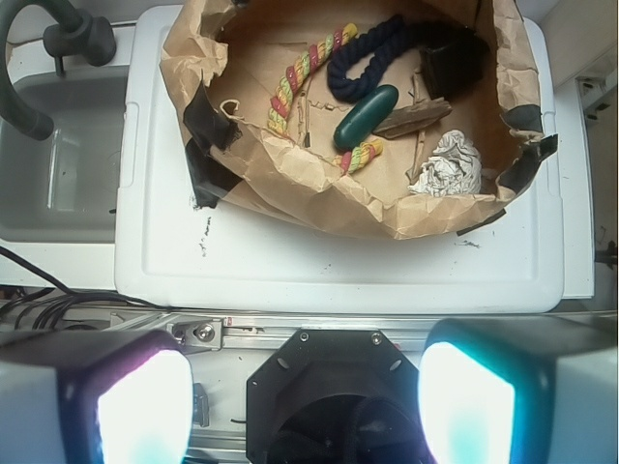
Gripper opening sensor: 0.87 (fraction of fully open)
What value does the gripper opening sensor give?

The gripper opening sensor reads 0.87 of fully open.

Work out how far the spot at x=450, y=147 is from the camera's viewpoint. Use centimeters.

around 25.4cm

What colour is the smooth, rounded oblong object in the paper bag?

It is dark green.

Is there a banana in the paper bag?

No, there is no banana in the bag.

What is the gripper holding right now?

The gripper isn't holding anything.

